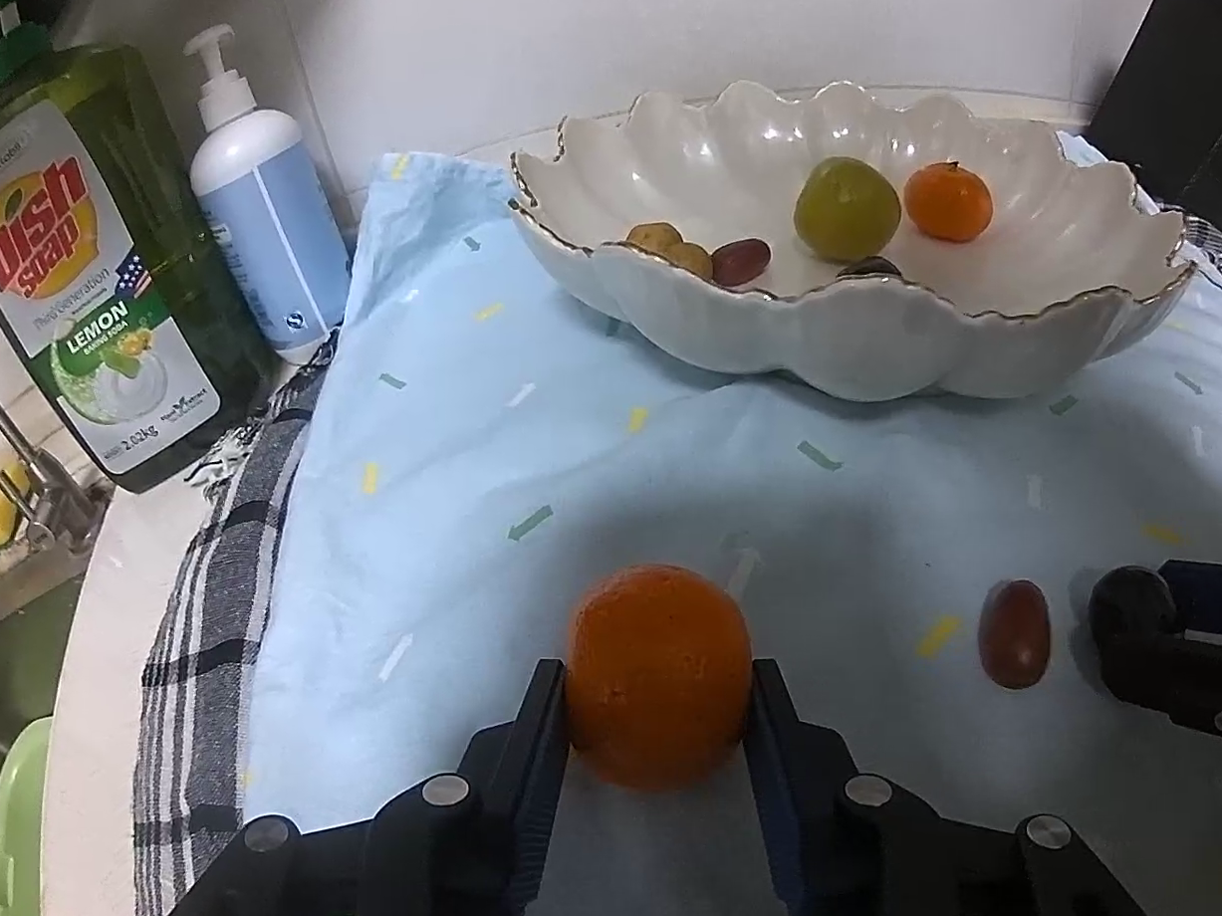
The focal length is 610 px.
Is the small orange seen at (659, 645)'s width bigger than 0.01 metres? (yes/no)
Yes
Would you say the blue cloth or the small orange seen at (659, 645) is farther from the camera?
The blue cloth
